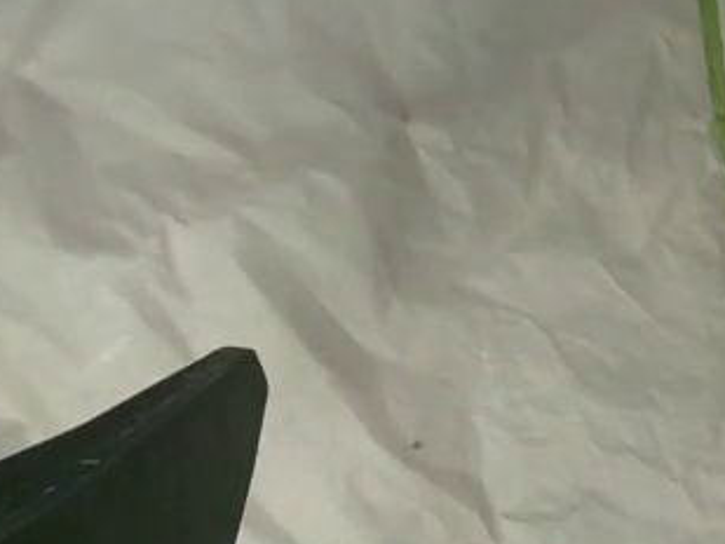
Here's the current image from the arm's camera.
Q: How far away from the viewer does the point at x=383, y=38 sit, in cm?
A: approx. 24.6 centimeters
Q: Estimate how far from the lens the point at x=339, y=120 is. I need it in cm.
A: approx. 24.6 centimeters
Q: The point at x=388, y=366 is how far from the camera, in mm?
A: approx. 256 millimeters
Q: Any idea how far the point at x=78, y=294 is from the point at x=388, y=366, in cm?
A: approx. 7.5 centimeters
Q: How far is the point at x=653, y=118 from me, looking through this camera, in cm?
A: approx. 23.9 centimeters
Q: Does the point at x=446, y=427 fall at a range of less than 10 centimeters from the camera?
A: no
